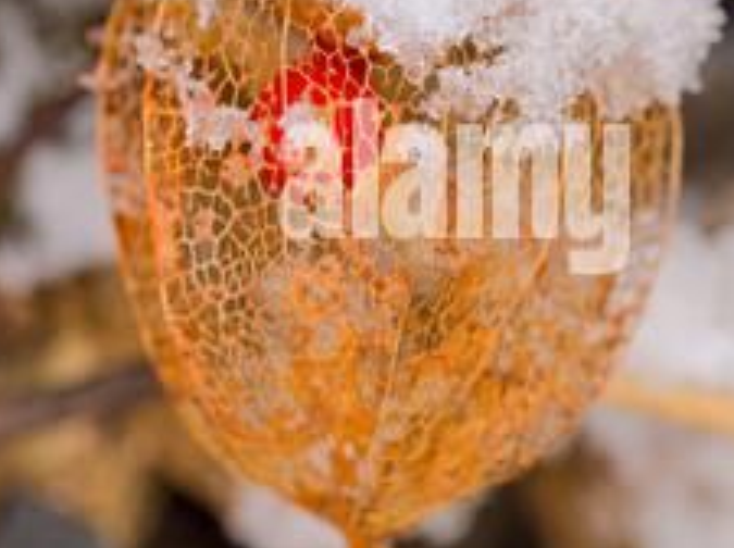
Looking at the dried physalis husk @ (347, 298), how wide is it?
0.041 metres
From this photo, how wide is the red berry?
0.011 metres
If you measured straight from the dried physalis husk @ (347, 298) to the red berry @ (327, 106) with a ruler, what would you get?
0.013 metres
